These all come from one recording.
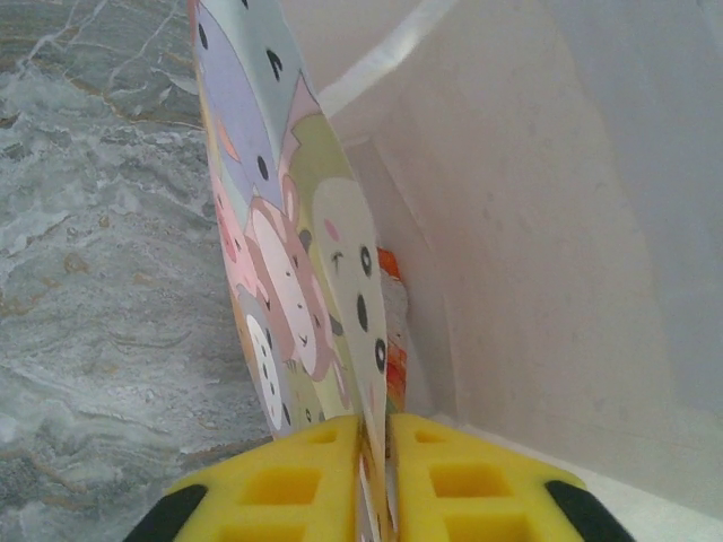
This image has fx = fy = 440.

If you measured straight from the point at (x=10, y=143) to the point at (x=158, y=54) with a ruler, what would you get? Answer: roughly 12.0 cm
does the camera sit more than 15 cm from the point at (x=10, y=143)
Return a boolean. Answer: true
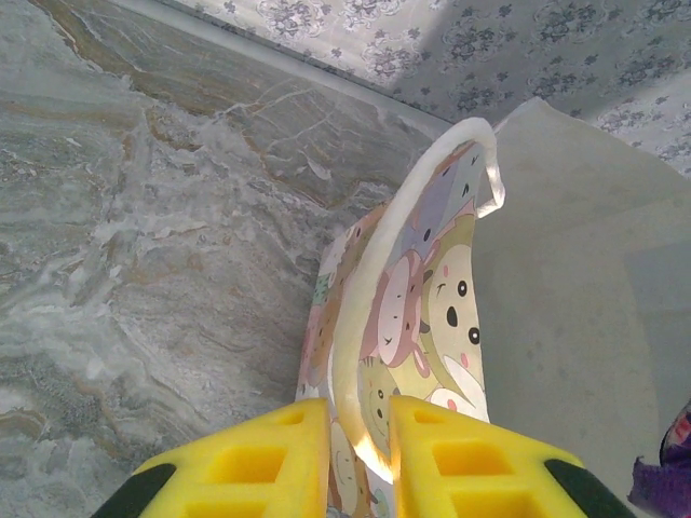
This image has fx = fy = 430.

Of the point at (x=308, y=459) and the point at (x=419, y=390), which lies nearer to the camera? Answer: the point at (x=308, y=459)
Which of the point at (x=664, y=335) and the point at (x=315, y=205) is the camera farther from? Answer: the point at (x=315, y=205)
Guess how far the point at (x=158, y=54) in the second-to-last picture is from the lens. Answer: roughly 33.3 cm
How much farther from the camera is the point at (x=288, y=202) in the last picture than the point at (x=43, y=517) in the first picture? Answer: 14.0 cm
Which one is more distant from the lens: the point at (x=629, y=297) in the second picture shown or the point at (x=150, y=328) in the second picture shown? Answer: the point at (x=150, y=328) in the second picture shown
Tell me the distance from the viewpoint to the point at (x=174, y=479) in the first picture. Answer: roughly 29.5 cm
